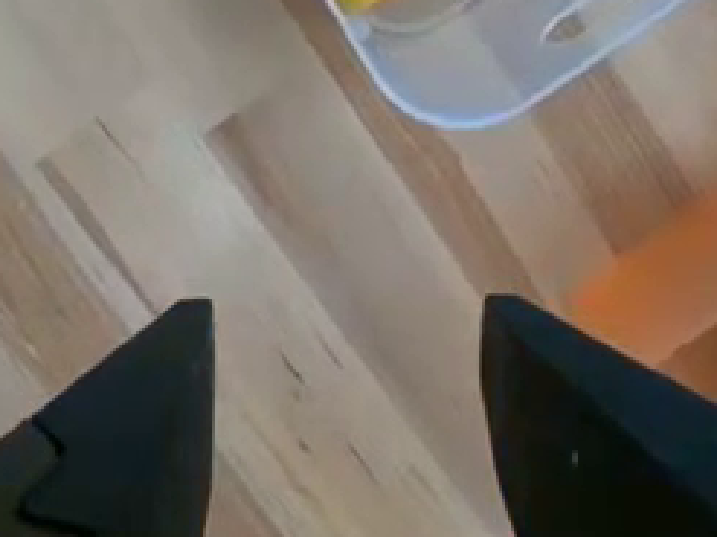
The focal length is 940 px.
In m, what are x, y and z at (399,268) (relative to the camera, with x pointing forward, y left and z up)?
(0.310, -0.012, 0.001)

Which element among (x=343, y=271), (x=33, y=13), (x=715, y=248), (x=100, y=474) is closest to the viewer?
(x=100, y=474)

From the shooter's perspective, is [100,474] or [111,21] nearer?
[100,474]

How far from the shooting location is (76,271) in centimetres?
29.3

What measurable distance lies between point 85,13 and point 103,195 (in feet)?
0.185

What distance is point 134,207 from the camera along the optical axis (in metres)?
0.289

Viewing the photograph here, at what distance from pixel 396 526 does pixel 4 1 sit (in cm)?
22.0

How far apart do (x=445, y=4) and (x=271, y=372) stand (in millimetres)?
131

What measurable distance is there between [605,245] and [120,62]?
0.549 feet

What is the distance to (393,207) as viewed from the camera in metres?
0.303

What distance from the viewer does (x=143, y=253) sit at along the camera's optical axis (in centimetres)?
29.5

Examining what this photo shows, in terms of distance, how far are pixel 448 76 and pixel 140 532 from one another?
0.781 feet

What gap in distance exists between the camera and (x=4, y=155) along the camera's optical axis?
0.909 feet

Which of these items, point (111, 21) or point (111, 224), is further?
point (111, 224)

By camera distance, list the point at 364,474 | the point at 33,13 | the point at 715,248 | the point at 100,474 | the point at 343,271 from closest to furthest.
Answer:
the point at 100,474
the point at 33,13
the point at 715,248
the point at 343,271
the point at 364,474

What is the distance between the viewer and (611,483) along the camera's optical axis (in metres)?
0.077

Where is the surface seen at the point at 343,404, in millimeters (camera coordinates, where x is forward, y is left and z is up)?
(324, 6, -45)

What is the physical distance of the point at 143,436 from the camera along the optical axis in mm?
73

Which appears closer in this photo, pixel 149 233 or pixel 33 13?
pixel 33 13

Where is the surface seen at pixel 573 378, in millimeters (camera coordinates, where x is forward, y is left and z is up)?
(85, -18, -9)

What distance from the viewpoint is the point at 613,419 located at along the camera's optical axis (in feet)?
0.253

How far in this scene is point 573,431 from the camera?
0.272 feet

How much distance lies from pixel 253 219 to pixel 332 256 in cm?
2.8
